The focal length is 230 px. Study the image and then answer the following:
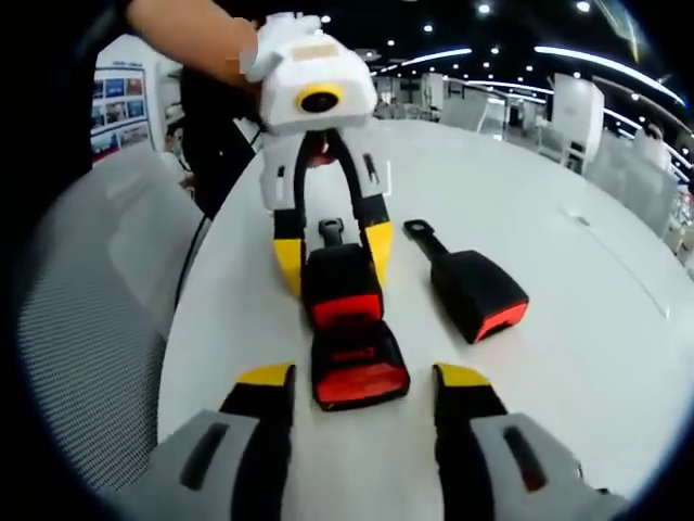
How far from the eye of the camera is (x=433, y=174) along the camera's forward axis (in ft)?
1.303

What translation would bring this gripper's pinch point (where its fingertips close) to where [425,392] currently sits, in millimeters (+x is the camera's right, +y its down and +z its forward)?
(39, 14, -8)

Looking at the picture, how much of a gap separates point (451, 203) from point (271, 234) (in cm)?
24.7

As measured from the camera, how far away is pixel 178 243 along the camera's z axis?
24.9 centimetres

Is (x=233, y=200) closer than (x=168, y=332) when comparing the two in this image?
No

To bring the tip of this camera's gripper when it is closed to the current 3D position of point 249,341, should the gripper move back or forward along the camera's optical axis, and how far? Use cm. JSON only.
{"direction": "forward", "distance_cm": 2.8}

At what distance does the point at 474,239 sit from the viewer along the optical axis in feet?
0.751

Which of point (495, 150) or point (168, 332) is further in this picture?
point (495, 150)

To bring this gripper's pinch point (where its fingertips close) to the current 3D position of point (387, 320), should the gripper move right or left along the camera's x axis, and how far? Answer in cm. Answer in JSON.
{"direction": "right", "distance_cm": 2.1}

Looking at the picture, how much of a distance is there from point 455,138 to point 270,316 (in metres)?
0.917

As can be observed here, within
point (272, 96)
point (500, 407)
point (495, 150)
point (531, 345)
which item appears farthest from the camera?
point (495, 150)

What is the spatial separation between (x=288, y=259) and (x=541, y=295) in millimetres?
224

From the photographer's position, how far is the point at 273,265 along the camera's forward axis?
220 mm

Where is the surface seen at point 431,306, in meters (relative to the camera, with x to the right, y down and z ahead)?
(0.059, 0.031, 0.167)

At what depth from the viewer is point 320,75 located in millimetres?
89

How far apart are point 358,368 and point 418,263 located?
129mm

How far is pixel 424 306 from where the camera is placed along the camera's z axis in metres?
0.168

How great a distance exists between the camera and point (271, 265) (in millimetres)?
220

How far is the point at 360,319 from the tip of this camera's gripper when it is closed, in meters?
0.032

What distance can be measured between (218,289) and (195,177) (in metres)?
1.085

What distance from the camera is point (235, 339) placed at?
0.508 ft

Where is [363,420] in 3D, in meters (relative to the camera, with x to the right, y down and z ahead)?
(0.006, 0.087, 0.109)

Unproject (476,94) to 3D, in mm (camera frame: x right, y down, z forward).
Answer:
(3114, -4334, 3956)

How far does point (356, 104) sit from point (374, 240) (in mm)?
98

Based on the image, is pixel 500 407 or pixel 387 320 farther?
pixel 387 320

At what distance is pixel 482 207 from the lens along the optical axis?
0.286 metres

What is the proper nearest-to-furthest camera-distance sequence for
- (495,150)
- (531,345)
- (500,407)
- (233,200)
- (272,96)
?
1. (500,407)
2. (272,96)
3. (531,345)
4. (233,200)
5. (495,150)
